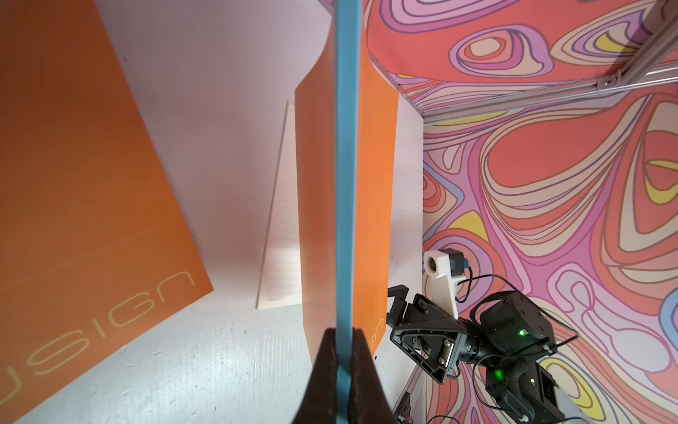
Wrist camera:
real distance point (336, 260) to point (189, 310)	0.170 m.
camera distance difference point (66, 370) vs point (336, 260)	0.044 m.
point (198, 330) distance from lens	0.190 m.
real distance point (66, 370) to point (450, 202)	0.821 m.
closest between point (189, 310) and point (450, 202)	Point (189, 310).
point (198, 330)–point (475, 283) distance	0.760 m.
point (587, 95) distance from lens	0.591 m.
